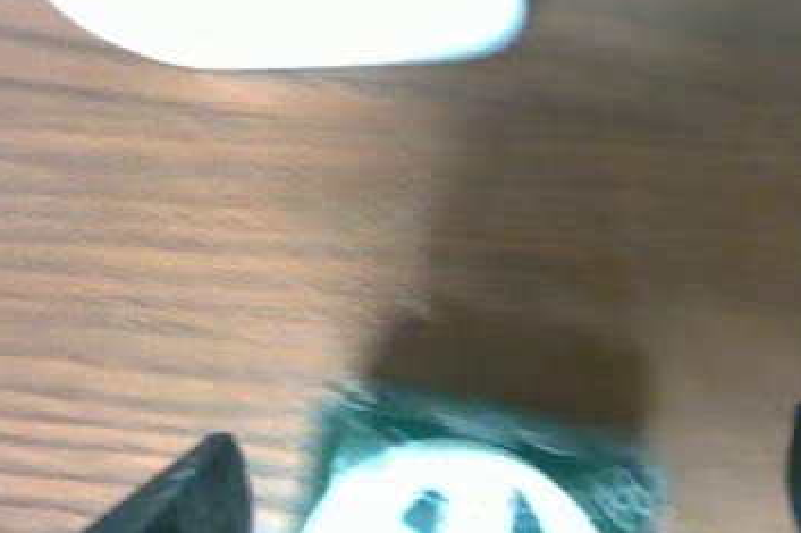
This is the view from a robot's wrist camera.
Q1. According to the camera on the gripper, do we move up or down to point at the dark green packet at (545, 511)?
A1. Down

